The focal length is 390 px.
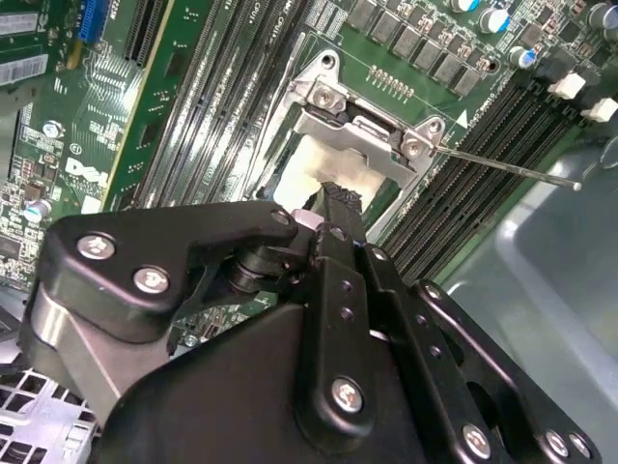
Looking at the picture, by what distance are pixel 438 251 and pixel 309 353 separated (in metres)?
0.155

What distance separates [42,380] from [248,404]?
0.255m

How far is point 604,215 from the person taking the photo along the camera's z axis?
15.7cm

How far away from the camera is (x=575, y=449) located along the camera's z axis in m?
0.080

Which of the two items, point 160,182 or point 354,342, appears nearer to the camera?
point 354,342

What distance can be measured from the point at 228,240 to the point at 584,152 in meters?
0.173

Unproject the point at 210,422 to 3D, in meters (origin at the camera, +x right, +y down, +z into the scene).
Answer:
(-0.014, 0.028, 0.055)

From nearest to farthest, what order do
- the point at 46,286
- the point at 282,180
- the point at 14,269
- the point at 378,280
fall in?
1. the point at 46,286
2. the point at 378,280
3. the point at 282,180
4. the point at 14,269

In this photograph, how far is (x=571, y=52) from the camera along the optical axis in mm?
157

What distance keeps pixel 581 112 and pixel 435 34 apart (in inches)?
2.78

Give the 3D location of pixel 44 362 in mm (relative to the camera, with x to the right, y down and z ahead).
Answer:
(-51, 26, 74)

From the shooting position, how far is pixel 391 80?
6.35 inches

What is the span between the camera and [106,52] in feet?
0.502

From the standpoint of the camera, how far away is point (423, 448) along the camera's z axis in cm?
6.8

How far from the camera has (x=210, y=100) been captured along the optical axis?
162 mm

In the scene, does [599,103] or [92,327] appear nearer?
[92,327]

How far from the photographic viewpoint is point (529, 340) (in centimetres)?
16.0
